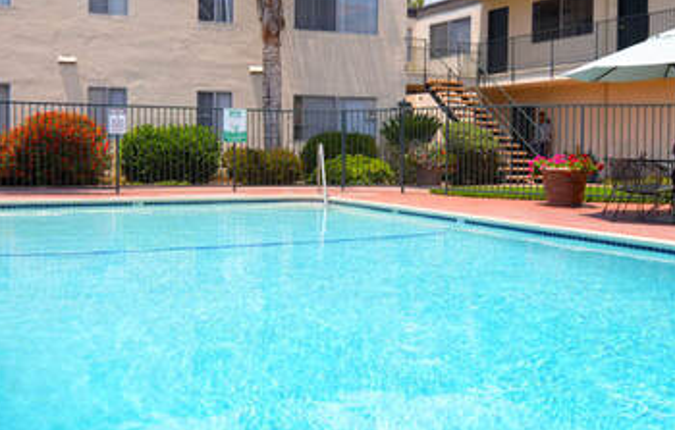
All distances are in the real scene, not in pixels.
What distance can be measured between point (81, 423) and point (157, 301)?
238 cm

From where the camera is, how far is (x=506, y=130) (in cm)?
2003

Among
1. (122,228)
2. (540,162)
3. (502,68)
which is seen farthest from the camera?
(502,68)

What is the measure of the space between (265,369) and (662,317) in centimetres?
307

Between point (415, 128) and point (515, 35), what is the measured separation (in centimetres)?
645

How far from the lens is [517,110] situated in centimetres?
2114

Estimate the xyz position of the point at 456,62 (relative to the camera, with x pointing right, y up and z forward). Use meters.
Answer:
(3.85, 4.95, 23.34)

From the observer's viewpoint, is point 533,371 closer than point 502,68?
Yes

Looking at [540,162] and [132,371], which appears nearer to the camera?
[132,371]

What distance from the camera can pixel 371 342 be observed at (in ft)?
15.8

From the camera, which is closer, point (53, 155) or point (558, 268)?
point (558, 268)

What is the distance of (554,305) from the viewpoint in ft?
19.1

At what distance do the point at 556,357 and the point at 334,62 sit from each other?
15.5 meters

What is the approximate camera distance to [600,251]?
825cm

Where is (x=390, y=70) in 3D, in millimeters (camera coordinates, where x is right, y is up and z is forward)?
(1461, 3975, 19797)

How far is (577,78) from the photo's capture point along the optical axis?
1059 centimetres

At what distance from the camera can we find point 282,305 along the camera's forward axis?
5.80 metres

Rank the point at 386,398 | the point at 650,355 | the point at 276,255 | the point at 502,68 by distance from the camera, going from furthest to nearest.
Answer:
1. the point at 502,68
2. the point at 276,255
3. the point at 650,355
4. the point at 386,398

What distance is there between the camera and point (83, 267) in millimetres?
7310

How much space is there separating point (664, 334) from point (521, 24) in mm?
18470

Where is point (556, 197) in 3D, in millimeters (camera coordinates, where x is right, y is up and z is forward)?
(3585, 293, 11893)

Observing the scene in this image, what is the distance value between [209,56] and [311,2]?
311 centimetres

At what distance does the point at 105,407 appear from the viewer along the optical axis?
3.72 meters
